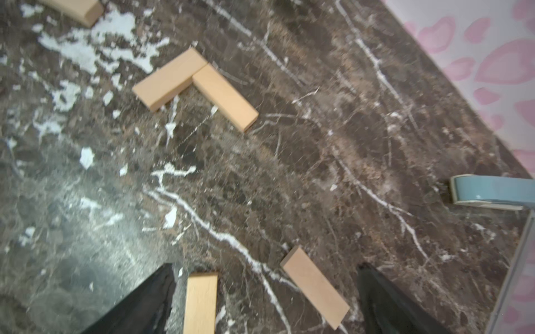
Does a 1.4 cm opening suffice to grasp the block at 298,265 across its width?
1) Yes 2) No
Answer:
2) No
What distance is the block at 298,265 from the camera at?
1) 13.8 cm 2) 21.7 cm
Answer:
2) 21.7 cm
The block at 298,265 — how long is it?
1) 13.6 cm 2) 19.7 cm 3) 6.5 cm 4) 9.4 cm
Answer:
4) 9.4 cm
